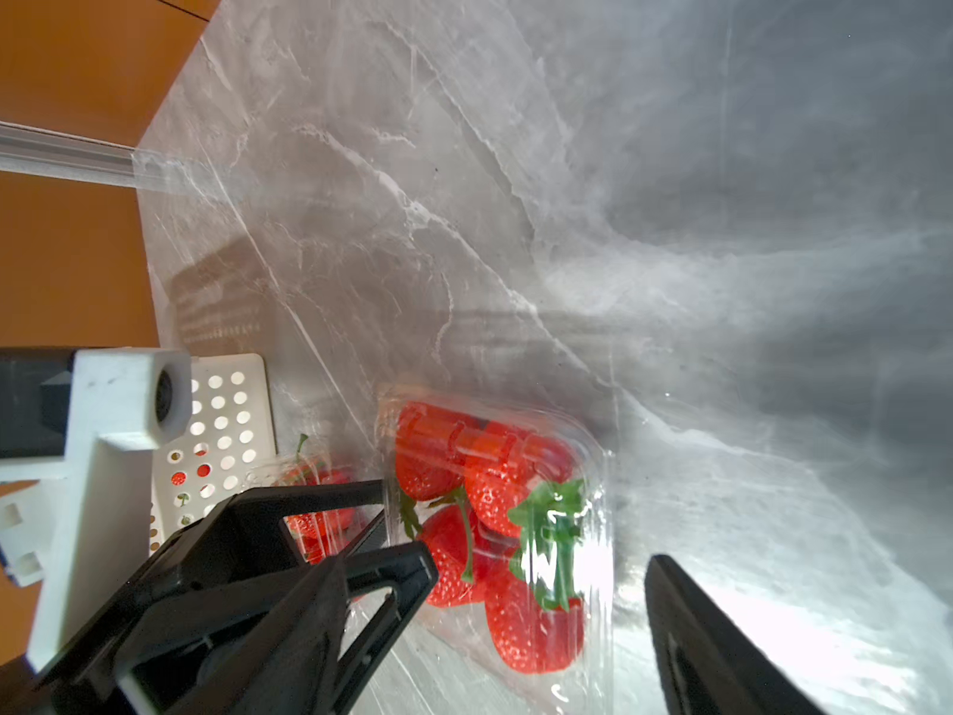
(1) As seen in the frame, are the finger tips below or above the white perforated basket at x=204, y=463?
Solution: The finger tips appear below the white perforated basket at x=204, y=463 in the frame.
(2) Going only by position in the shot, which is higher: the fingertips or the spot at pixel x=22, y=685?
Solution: The fingertips are higher in the shot.
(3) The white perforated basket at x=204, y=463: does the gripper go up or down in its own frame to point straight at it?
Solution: In the tool frame, the vertical direction toward the white perforated basket at x=204, y=463 is down.
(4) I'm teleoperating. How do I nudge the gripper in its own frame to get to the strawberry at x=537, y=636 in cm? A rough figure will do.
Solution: 1 cm to the right, 6 cm down and 2 cm forward, gripper frame.
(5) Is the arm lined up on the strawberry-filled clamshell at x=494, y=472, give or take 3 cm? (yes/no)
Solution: yes
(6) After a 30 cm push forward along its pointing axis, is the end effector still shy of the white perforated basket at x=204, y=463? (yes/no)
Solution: no
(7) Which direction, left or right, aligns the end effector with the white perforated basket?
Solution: Left, judging by the image.
